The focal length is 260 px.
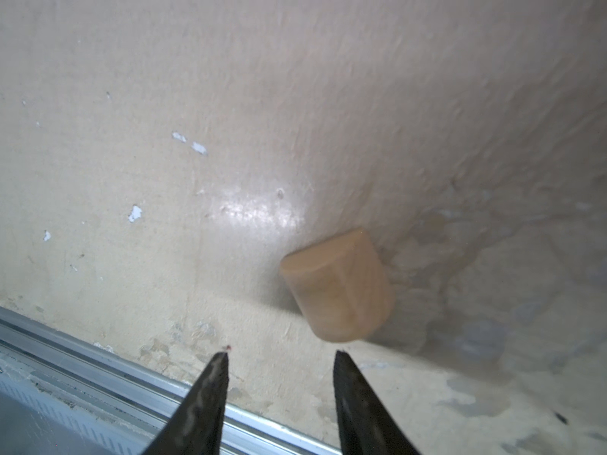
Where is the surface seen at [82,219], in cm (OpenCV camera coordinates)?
(-12.1, -0.4, 13.0)

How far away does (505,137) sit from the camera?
0.07 m

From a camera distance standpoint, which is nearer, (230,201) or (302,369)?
(230,201)

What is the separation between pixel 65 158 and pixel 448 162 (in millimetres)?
166

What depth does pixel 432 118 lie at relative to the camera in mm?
76

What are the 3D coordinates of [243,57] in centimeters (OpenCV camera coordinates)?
(-2.0, -5.2, 8.2)

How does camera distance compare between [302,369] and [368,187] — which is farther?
[302,369]

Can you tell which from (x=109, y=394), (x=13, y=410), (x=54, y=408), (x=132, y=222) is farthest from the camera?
(x=13, y=410)

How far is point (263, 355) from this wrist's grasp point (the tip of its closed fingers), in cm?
4.0

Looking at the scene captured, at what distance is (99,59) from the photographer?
0.309 ft

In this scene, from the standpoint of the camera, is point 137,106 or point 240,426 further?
point 240,426

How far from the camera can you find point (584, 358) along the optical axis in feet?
0.30

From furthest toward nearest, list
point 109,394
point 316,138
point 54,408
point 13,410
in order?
point 13,410 → point 54,408 → point 109,394 → point 316,138

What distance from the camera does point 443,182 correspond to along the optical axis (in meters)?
0.08

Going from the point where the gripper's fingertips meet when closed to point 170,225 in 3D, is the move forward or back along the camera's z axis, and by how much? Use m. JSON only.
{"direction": "forward", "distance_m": 0.021}

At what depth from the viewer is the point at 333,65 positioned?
0.252ft

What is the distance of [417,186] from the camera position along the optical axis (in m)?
0.08

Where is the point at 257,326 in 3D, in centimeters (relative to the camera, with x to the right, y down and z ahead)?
(-2.3, 4.5, 12.5)

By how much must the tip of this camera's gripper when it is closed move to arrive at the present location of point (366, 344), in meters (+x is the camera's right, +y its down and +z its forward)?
(0.035, -0.003, 0.016)

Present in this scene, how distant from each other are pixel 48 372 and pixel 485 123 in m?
0.35

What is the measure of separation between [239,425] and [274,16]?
200mm

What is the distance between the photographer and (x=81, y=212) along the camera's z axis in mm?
129

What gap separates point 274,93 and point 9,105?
0.465 feet

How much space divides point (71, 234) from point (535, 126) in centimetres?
20.7

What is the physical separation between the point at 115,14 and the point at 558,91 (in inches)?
5.43

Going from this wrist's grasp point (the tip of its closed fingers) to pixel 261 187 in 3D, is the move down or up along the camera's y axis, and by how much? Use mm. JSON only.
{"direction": "up", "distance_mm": 63}

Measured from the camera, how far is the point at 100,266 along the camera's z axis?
0.461ft
